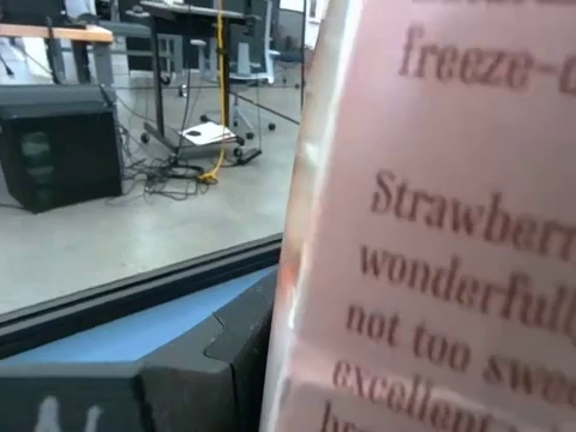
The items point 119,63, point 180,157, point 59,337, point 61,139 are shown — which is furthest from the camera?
point 119,63

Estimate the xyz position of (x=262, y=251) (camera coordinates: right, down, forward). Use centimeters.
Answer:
(-2.4, 3.4, 37.7)

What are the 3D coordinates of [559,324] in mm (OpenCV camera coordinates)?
(30, 12, 39)

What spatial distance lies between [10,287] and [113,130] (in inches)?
34.50

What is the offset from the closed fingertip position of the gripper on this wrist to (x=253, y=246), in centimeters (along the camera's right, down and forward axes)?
(-5.3, 0.9, 27.0)

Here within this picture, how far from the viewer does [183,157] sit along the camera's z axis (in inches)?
106.00

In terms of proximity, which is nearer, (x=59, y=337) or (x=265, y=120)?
(x=59, y=337)

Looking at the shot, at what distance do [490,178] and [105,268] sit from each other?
1.81m

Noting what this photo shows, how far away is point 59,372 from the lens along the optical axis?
1.48 inches

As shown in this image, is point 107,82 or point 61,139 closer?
point 61,139

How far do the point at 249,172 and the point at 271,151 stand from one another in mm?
463

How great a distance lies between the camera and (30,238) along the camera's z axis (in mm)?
1805

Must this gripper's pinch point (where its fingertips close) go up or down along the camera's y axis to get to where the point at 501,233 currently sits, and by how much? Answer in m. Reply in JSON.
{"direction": "up", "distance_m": 0.018}

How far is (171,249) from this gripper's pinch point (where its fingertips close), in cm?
181.4

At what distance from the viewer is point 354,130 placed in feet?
0.16

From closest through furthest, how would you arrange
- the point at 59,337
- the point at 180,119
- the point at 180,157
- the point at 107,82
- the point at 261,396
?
the point at 261,396 → the point at 59,337 → the point at 107,82 → the point at 180,157 → the point at 180,119

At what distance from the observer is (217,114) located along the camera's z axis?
128.96 inches

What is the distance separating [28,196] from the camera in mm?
1923

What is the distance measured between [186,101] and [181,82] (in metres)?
0.28

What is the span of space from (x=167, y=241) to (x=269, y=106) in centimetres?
260.2

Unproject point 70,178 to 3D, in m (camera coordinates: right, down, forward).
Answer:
(-1.051, -0.183, 2.002)

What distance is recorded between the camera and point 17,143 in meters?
1.82

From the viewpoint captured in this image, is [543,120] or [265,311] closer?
[543,120]

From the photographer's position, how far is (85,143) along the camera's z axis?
198.6 centimetres

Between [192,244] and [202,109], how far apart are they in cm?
181.2

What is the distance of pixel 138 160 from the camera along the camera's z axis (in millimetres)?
2579

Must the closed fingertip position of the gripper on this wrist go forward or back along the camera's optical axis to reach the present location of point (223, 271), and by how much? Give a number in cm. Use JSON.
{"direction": "forward", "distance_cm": 24.8}
